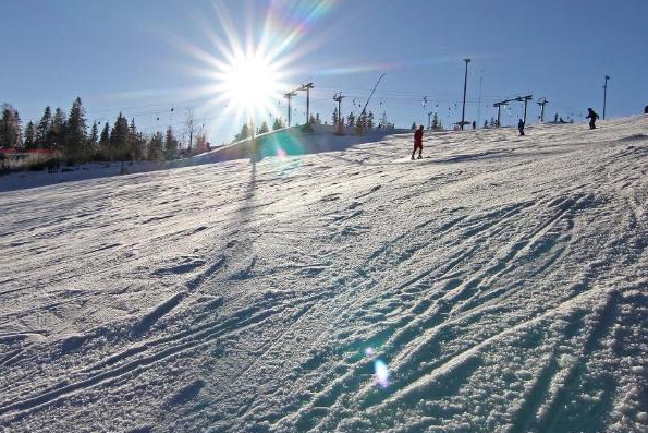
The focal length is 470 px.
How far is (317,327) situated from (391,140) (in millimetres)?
27998

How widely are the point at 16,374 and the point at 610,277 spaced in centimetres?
564

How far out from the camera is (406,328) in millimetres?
4230

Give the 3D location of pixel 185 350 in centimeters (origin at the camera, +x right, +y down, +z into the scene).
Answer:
(-130, 125, 431)

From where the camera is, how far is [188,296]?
5.64m

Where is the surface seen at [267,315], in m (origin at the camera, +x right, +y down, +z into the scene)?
(-0.60, 1.04, 4.88)

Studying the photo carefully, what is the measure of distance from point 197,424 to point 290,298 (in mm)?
2104

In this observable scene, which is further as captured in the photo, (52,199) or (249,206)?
(52,199)

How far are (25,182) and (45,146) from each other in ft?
133

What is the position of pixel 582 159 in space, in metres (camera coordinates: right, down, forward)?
(6.30, -1.39, 11.72)

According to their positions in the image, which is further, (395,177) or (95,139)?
(95,139)

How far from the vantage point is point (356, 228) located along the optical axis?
7.68 m

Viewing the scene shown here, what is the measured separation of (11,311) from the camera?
5.64 meters

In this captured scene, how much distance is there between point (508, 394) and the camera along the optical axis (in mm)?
3204

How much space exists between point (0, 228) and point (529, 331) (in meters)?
12.8

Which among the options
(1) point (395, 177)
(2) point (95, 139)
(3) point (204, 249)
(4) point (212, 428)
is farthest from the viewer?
(2) point (95, 139)

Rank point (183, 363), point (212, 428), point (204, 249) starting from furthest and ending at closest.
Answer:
point (204, 249) > point (183, 363) > point (212, 428)

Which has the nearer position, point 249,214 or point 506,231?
point 506,231

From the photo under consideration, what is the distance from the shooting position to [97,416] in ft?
11.4

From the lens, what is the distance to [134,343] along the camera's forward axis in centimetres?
453

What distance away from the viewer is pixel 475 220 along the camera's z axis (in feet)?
23.6

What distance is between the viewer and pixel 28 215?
44.1 feet

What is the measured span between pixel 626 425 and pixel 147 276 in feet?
18.5
